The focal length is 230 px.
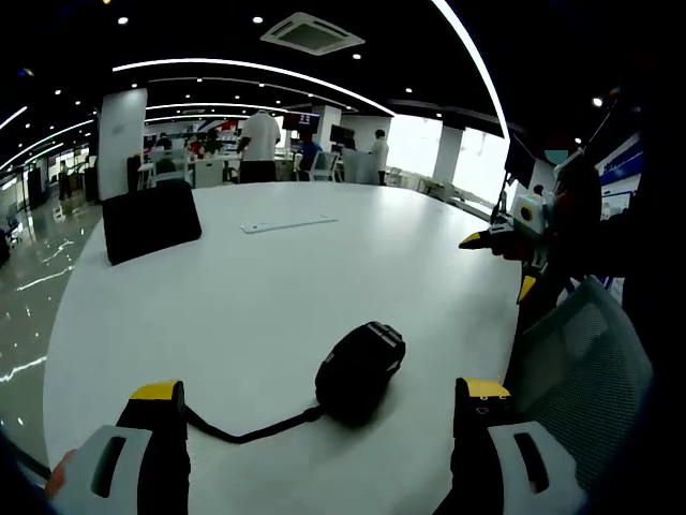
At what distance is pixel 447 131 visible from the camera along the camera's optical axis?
450.3cm

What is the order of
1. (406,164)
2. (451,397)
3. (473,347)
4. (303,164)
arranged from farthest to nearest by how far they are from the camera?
(406,164) → (303,164) → (473,347) → (451,397)

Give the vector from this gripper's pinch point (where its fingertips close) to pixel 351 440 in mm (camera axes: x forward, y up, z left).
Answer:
(52, -97, -15)

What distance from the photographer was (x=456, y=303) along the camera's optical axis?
1.290 feet

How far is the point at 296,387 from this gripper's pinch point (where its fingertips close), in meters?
0.120

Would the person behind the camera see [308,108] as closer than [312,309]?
No

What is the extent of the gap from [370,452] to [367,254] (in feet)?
1.341

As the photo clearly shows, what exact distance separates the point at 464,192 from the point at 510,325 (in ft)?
17.008

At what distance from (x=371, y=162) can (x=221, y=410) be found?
201.0 centimetres

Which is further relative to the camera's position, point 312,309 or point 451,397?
point 312,309

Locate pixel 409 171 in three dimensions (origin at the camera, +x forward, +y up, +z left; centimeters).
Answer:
(547.6, 271.1, -215.1)

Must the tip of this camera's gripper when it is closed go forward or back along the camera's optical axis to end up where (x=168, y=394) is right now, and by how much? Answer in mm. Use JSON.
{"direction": "back", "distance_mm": 46}

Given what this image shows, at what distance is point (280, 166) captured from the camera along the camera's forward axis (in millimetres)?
3216

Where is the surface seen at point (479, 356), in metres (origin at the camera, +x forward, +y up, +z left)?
(0.274, -0.129, -0.226)

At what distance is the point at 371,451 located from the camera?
15.8 cm

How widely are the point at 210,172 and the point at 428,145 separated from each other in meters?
5.209

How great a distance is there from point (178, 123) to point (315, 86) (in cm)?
397.9

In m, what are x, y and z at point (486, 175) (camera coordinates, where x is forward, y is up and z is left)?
(4.134, 2.283, -3.702)

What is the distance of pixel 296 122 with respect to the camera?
3322mm

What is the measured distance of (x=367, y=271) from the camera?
441 mm

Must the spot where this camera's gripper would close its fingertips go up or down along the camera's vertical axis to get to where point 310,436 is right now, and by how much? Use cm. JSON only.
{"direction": "down", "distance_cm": 9.0}

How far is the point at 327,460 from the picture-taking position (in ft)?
0.482

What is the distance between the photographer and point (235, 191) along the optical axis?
85.5 cm

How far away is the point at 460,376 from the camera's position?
24.3cm

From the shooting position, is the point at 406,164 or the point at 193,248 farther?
the point at 406,164

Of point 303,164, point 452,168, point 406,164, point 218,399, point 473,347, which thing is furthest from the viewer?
point 406,164

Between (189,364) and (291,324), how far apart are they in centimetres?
14.0
